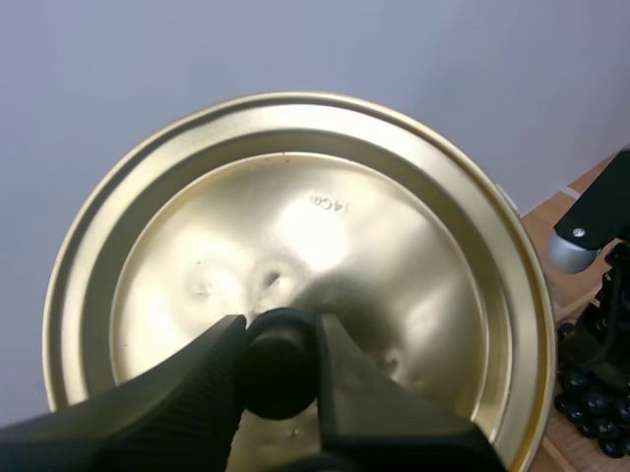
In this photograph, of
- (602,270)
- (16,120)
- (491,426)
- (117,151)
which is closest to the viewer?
(491,426)

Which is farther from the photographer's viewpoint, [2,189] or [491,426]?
[2,189]

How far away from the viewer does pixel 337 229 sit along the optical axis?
0.463 feet

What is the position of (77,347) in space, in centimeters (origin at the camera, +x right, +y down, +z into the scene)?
(-8.9, 4.1, 13.8)

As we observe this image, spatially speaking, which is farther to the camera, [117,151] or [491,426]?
[117,151]

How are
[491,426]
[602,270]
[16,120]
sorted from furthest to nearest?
[602,270], [16,120], [491,426]

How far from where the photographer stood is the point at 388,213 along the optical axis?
14.0 centimetres

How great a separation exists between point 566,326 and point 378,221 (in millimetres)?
378

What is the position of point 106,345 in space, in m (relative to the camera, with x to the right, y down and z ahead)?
(-0.082, 0.042, 0.145)

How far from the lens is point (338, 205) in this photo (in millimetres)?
141

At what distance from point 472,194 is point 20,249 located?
1.128ft

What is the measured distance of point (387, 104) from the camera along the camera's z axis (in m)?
0.378

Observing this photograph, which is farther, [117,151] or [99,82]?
[117,151]

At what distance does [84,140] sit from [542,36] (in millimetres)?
461

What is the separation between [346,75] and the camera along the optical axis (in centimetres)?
34.3

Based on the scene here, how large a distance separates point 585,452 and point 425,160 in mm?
403

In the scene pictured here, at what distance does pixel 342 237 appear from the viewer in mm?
141

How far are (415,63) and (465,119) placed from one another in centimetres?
10.2

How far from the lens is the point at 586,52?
45.3 cm

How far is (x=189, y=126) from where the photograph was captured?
0.452 ft

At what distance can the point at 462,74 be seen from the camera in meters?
0.395

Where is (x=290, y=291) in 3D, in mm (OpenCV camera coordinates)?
(-12, 21, 142)

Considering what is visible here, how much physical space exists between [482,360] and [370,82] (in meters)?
0.291
